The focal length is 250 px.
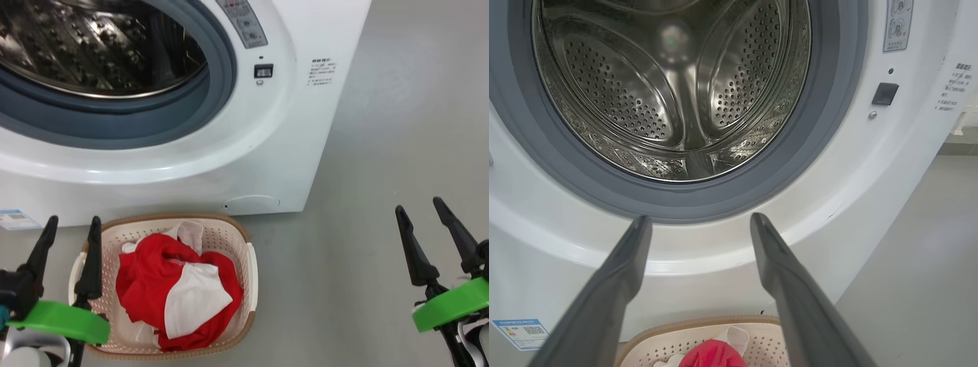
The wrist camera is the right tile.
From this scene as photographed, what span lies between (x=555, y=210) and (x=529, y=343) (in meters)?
0.300

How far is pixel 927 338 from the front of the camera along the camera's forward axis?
602 mm

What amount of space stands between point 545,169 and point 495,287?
19.8 centimetres

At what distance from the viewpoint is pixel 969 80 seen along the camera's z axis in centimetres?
24.7

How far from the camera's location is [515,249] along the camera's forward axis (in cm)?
26.4

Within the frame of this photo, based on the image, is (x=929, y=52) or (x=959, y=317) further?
(x=959, y=317)

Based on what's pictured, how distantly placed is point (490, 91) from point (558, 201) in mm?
128

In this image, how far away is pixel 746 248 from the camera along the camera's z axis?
0.356 meters

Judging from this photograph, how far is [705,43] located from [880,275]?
0.782m

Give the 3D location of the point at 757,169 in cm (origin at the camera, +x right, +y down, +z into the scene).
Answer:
(3.2, -1.7, 32.9)

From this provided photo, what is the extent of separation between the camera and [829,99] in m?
0.253

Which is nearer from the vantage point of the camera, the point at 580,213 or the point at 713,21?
the point at 580,213

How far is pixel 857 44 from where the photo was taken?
0.228 m

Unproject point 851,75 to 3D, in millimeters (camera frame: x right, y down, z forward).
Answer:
(111, -102, 243)

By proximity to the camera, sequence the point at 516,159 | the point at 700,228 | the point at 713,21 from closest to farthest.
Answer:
the point at 516,159 < the point at 700,228 < the point at 713,21

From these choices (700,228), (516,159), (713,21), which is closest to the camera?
(516,159)

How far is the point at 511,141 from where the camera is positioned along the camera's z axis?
22.3cm

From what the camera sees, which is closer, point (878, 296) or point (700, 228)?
point (700, 228)

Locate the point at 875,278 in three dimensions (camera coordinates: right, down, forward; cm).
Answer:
(40.9, 27.3, 72.7)

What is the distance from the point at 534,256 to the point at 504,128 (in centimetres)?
16.0

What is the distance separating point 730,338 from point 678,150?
16.91 inches

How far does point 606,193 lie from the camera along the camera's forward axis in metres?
0.279

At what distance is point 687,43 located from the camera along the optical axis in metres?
0.527
